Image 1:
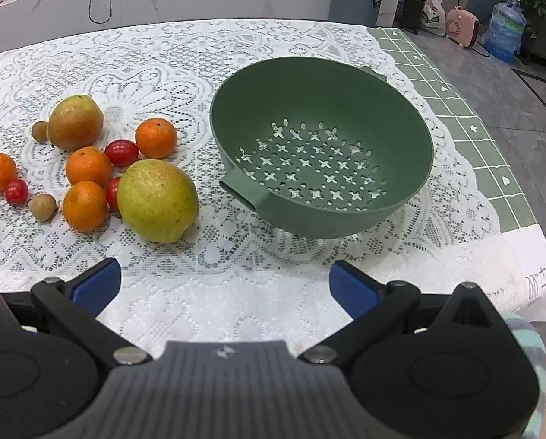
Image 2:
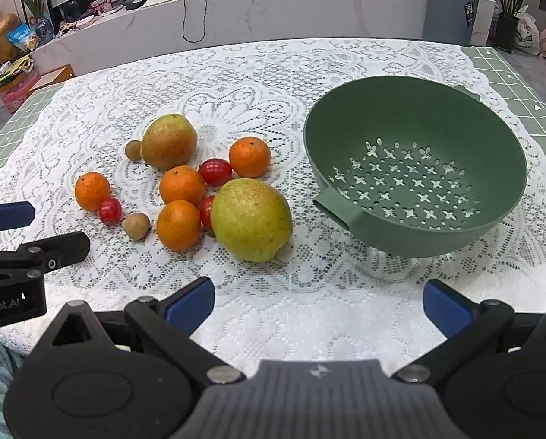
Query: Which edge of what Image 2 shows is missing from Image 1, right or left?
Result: left
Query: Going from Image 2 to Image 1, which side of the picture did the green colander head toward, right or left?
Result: left
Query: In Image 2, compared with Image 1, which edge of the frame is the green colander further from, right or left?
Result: left
